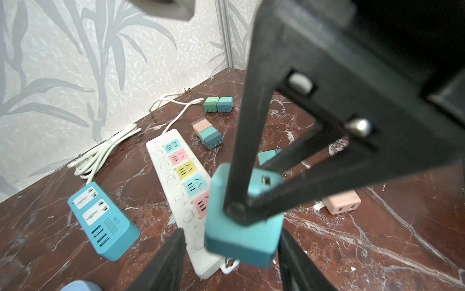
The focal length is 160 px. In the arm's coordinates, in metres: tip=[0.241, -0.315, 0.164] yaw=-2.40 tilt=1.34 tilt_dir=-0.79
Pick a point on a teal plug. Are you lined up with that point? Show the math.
Teal plug: at (249, 244)
Spot straight below the gripper: (230, 239)
Offset right in the image ~ 0.011 m
Offset up in the image ~ -0.006 m
Image right, in the arm's axes = (cos(yaw), sin(yaw)) = (cos(-2.40), sin(-2.40)) = (-0.737, -0.675)
Image up, in the arm's axes = (-sin(yaw), cos(yaw)) = (0.675, -0.737)
Move = offset right * image right + offset up * image up = 0.011 * (-0.737, -0.675) + (-0.006) * (0.675, -0.737) = (-0.012, -0.003) m
Target = tip + move = (0.241, -0.315) + (-0.012, -0.003) = (0.229, -0.318) m
Distance to move = sqrt((-0.012)**2 + (-0.003)**2) = 0.012 m
Lined up (within 0.02 m)? 0.012 < 0.02, so yes
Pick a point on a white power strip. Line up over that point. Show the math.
White power strip: at (184, 178)
Spot straight below the gripper: (230, 239)
Offset right in the image ~ -0.103 m
Offset up in the image ~ 0.153 m
Image right, in the arm's axes = (cos(yaw), sin(yaw)) = (cos(-2.40), sin(-2.40)) = (-0.737, -0.675)
Image up, in the arm's axes = (-sin(yaw), cos(yaw)) = (0.675, -0.737)
Move = offset right * image right + offset up * image up = -0.103 * (-0.737, -0.675) + 0.153 * (0.675, -0.737) = (0.179, -0.043) m
Target = tip + move = (0.241, -0.315) + (0.179, -0.043) = (0.420, -0.358) m
Distance to move = sqrt(0.179**2 + (-0.043)**2) = 0.184 m
Lined up before the move (within 0.02 m)? 0.184 >= 0.02, so no
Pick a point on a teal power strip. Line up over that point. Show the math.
Teal power strip: at (112, 232)
Spot straight below the gripper: (230, 239)
Offset right in the image ~ -0.200 m
Offset up in the image ~ 0.071 m
Image right, in the arm's axes = (cos(yaw), sin(yaw)) = (cos(-2.40), sin(-2.40)) = (-0.737, -0.675)
Image up, in the arm's axes = (-sin(yaw), cos(yaw)) = (0.675, -0.737)
Move = offset right * image right + offset up * image up = -0.200 * (-0.737, -0.675) + 0.071 * (0.675, -0.737) = (0.195, 0.083) m
Target = tip + move = (0.241, -0.315) + (0.195, 0.083) = (0.436, -0.232) m
Distance to move = sqrt(0.195**2 + 0.083**2) = 0.212 m
Lined up before the move (within 0.02 m)? 0.212 >= 0.02, so no
